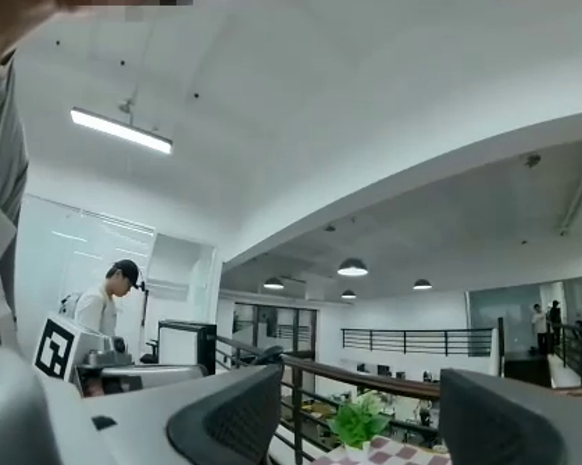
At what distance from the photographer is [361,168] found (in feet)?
4.65

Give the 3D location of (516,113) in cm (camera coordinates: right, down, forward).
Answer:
(103.7, -68.6, 59.4)

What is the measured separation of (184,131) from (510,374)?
8.40 metres

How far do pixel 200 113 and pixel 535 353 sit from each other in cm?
837.2

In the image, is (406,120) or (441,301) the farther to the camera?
(441,301)

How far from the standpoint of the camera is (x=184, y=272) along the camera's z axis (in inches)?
132.23

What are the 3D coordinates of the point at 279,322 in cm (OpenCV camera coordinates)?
(-49.7, 305.8, 687.1)

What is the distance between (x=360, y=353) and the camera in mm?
6487

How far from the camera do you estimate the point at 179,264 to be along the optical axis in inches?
131.51

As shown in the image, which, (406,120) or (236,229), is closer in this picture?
(406,120)

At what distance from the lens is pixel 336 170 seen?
5.481 feet

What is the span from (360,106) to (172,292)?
353.7cm

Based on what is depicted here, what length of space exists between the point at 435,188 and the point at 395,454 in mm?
3652

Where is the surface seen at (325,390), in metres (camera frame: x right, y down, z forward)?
(0.814, 5.034, 5.460)

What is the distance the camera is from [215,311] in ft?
10.36

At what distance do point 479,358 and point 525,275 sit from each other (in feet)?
8.70

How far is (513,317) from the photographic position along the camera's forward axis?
2997 mm

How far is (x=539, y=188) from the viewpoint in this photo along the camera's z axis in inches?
74.62

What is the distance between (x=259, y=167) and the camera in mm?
3563

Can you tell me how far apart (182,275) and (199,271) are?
273 millimetres

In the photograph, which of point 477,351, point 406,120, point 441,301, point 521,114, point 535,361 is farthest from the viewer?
point 441,301

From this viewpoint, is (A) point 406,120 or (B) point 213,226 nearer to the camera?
(A) point 406,120

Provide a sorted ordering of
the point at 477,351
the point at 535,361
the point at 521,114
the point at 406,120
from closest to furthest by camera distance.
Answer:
the point at 521,114, the point at 406,120, the point at 535,361, the point at 477,351
